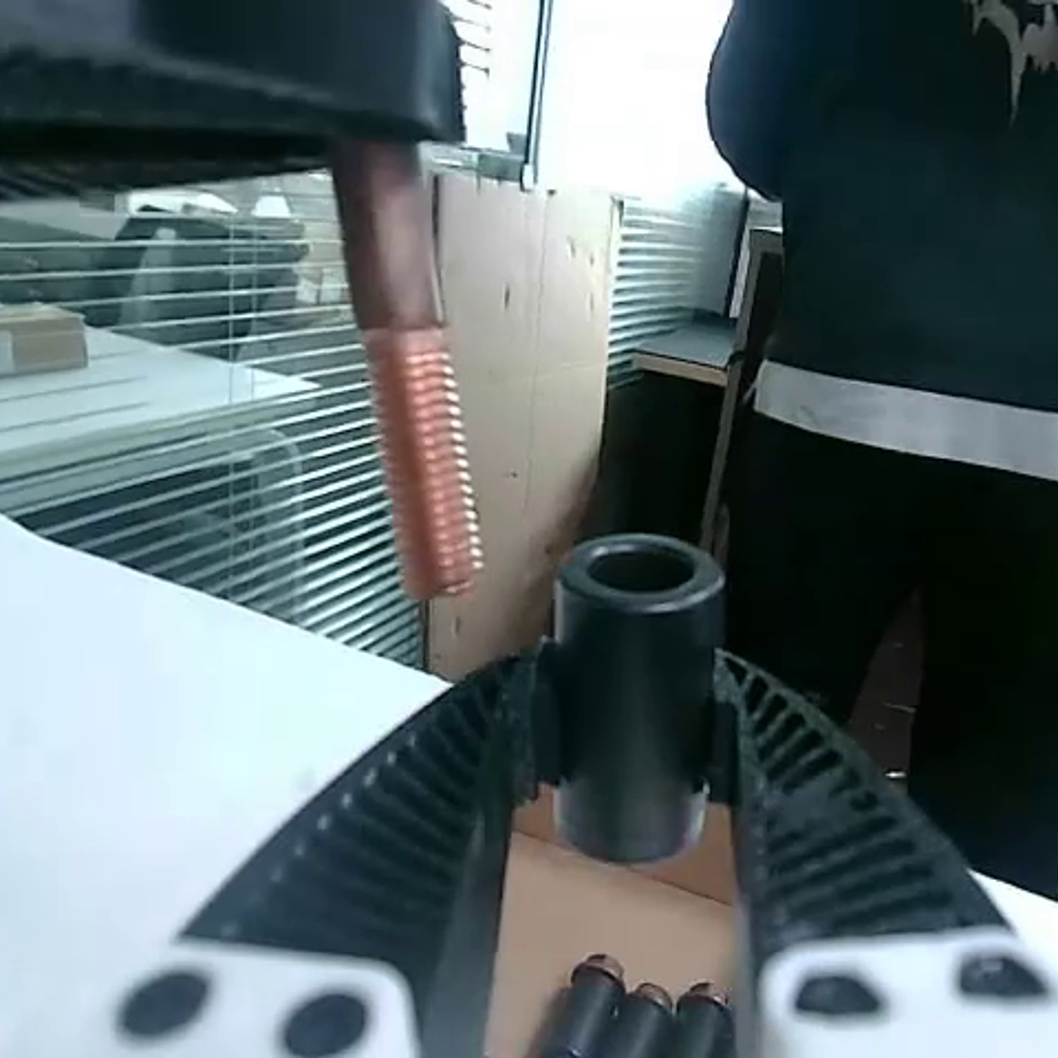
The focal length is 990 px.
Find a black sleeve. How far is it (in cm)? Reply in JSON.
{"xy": [638, 695], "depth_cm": 12.8}
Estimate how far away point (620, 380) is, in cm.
167.2
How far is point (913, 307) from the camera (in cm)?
83.7
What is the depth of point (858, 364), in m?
0.874
